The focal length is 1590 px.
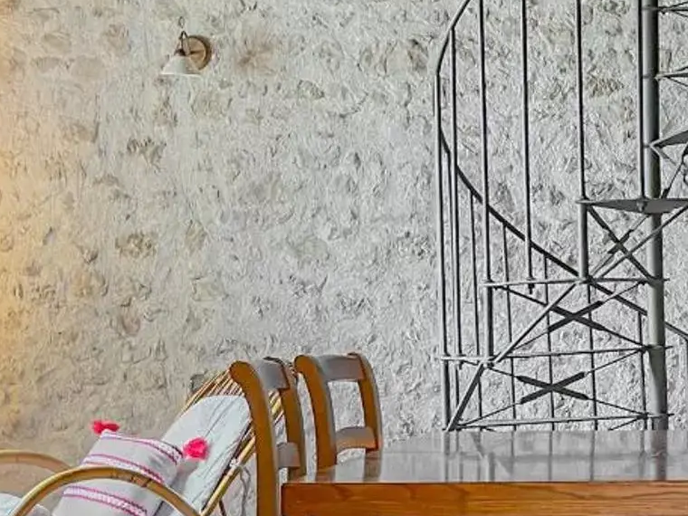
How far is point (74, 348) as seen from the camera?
615cm

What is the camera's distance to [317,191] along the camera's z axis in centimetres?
606

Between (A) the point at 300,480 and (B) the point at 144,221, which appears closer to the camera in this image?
(A) the point at 300,480

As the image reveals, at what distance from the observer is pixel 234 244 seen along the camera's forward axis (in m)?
6.11

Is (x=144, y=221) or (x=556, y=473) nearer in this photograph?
(x=556, y=473)

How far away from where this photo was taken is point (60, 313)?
20.2ft

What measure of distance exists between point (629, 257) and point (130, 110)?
203 cm

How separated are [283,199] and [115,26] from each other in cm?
89

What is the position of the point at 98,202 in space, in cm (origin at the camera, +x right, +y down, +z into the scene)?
(-89, -20, 617)

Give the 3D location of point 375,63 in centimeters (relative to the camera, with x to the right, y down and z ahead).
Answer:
(12, -72, 605)

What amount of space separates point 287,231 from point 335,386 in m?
0.60

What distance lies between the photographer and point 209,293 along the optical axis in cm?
610

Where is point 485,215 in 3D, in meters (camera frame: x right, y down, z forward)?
(0.52, -0.16, 5.90)

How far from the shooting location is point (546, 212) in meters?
5.92

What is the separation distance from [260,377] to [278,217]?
3.22 meters

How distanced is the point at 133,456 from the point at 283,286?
1.08 meters

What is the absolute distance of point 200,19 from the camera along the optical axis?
6158mm

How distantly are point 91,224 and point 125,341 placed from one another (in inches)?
17.7

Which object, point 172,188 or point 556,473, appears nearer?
point 556,473

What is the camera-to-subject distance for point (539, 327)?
226 inches

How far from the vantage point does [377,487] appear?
256 centimetres
